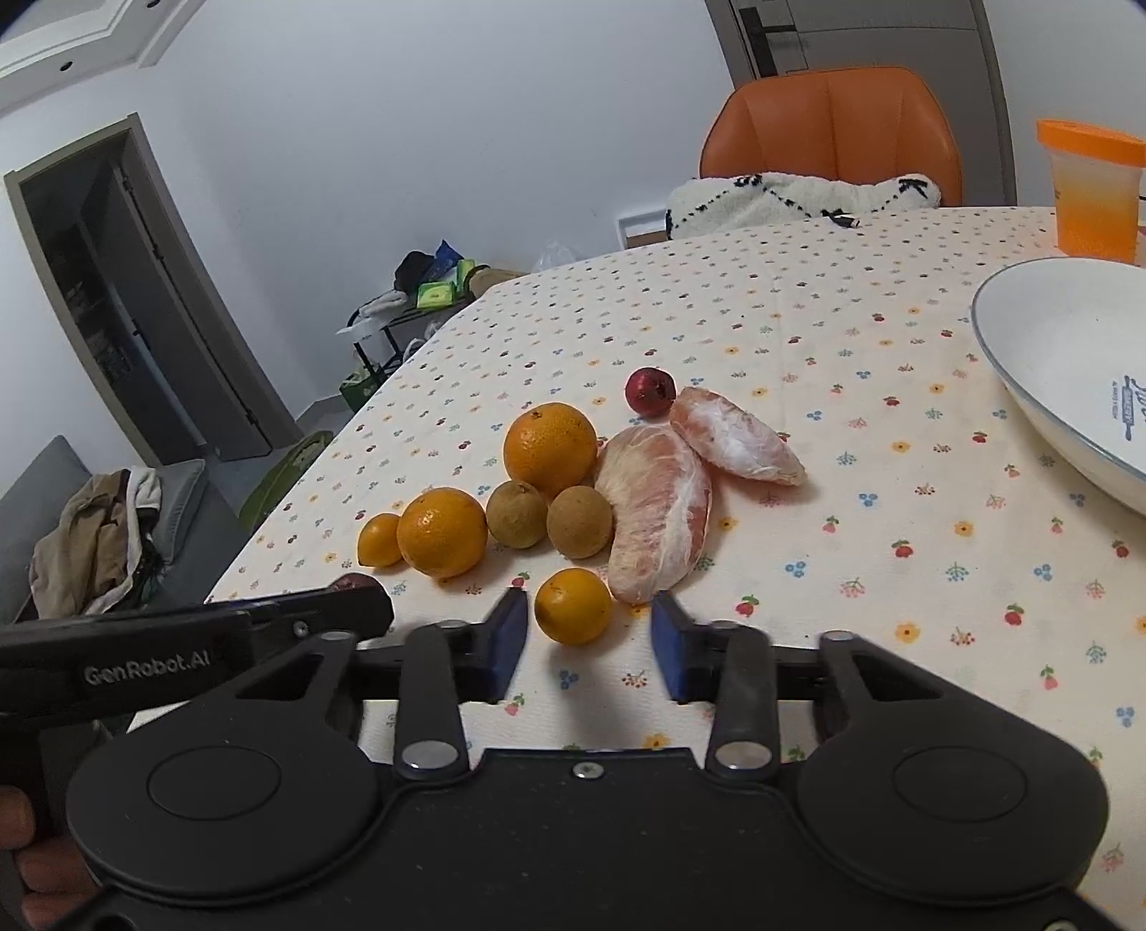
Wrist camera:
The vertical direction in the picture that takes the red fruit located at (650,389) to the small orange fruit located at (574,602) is down.
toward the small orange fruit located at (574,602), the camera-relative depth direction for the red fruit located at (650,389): closer
